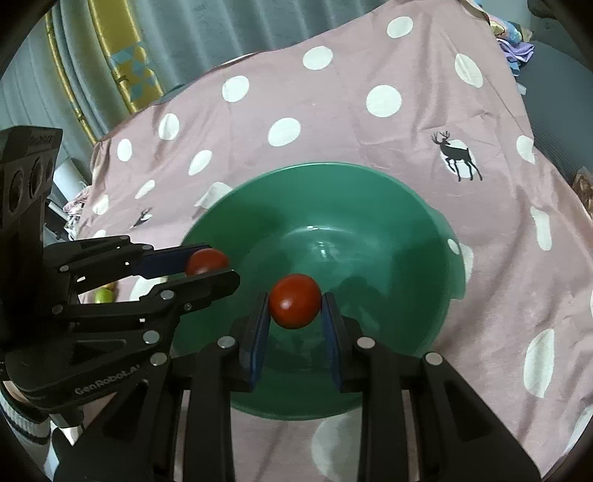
Q: If the camera moved only as far as the red tomato at [295, 298] is away, would it still fall short of the yellow-green fruit at [106, 295]?
A: Yes
Q: If one person said the red tomato at [295, 298] is left of the yellow-green fruit at [106, 295] and another said the yellow-green fruit at [106, 295] is left of the red tomato at [295, 298], which claim would be right, the first claim or the second claim?
A: The second claim
